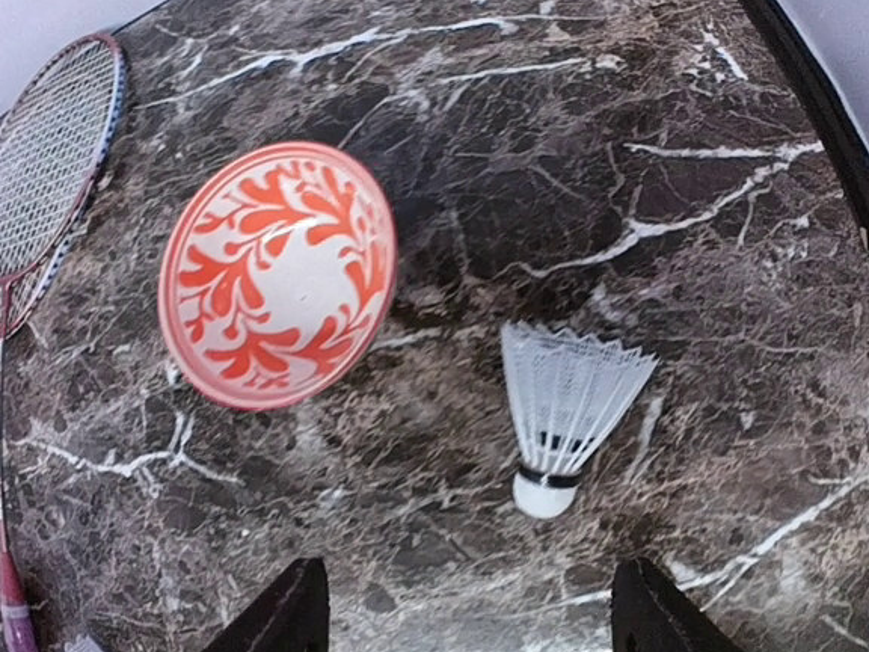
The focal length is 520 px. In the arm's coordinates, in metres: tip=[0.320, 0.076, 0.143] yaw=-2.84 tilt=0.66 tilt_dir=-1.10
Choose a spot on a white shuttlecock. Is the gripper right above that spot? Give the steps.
White shuttlecock: at (571, 384)
Going straight down, the gripper lands at: (511, 499)
Error right in the picture ≈ 0.026 m
Error up in the picture ≈ 0.049 m
Picture right, in the arm's axes = (cos(yaw), sin(yaw)) = (cos(-2.84), sin(-2.84)) = (-0.955, -0.297)
Picture up, in the arm's axes = (-sin(yaw), cos(yaw)) = (0.297, -0.955)
Move = error right · picture right + error up · picture up = 0.026 · (-0.955, -0.297) + 0.049 · (0.297, -0.955) = (-0.010, -0.055) m
Target = tip + move = (0.320, 0.076) + (-0.010, -0.055) = (0.310, 0.021) m
Length of the move = √((-0.010)² + (-0.055)²) = 0.056 m
Lined up (within 0.02 m)? 0.056 ≥ 0.02, so no
